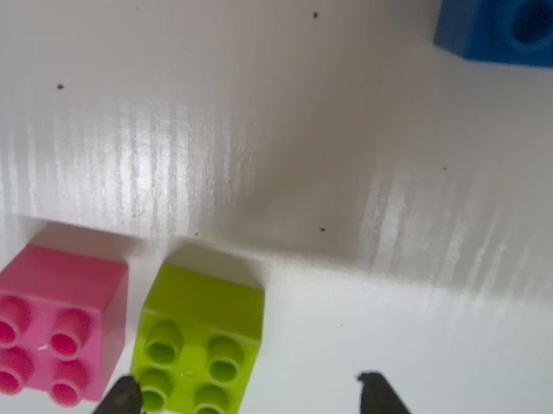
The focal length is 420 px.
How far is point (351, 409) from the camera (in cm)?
14.0
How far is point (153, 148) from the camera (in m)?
0.115
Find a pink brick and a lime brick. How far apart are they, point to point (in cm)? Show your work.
Pink brick: pixel (56, 322), depth ≈ 11.4 cm
Lime brick: pixel (199, 348), depth ≈ 11.3 cm
Difference in the image plane ≈ 3.9 cm
Depth difference = 11.4 − 11.3 = 0.1 cm
Total distance = √(difference in the image plane² + depth difference²) = √(3.9² + 0.1²) = 3.9 cm
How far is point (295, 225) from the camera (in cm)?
11.9
